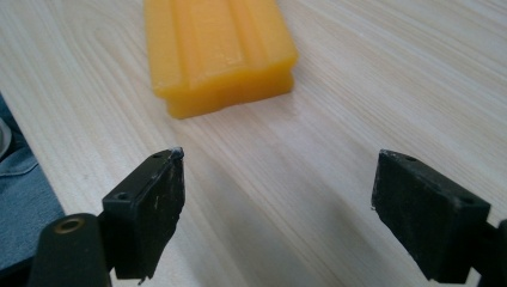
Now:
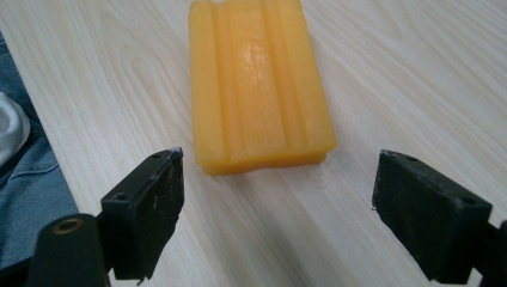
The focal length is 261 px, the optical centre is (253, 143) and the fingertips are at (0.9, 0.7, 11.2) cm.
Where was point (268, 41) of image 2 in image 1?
out of view
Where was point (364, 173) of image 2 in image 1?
[337, 95]
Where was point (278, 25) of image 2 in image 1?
out of view
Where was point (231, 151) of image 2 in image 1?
[189, 76]
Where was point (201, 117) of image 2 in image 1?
[156, 49]
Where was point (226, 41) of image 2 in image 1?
out of view
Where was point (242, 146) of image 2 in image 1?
[199, 69]
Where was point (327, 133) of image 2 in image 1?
[284, 42]
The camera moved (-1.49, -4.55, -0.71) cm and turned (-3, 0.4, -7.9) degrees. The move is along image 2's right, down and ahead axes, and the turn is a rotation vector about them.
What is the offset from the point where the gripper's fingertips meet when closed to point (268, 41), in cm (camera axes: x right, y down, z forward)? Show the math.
Match in image 1: out of view, so can't triangulate
Estimated depth ≈ 14.9 cm
Right of the camera = (x - centre x) * depth / focal length = (268 - 253) * 14.9 / 261 = 0.9 cm
Down from the camera = (y - centre y) * depth / focal length = (41 - 143) * 14.9 / 261 = -5.8 cm
Offset = (right, down, depth) - fingertips = (0.9, -5.8, 14.9) - (0.9, 0.7, 11.2) = (0.0, -6.5, 3.7) cm
Would closing now pinch that exact spot? no
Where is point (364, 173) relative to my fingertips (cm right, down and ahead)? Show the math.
Match in image 1: (337, 95)
Lens distortion: small
Corrected for the turn = (337, 95) rotated by (3, -0.4, 7.9) degrees = (343, 93)
Parallax in y = 93 - 173 = -80 px
Pixels from centre = 93 - 143 = -50 px
Depth = (focal length * move down - pixels from centre * move ahead) / parallax = (261 * (-4.55) - (-50) * (-0.71)) / (-80) = (-1187.55 - 35.5) / (-80) = -1223.05 / (-80) = 15.3 cm
Right of the camera = (x - centre x) * depth / focal length = (364 - 253) * 15.3 / 261 = 6.5 cm
Down from the camera = (y - centre y) * depth / focal length = (173 - 143) * 15.3 / 261 = 1.8 cm
Offset = (right, down, depth) - fingertips = (6.5, 1.8, 15.3) - (0.9, 0.7, 11.2) = (5.6, 1.1, 4.1) cm
Would closing now pinch that exact spot? no
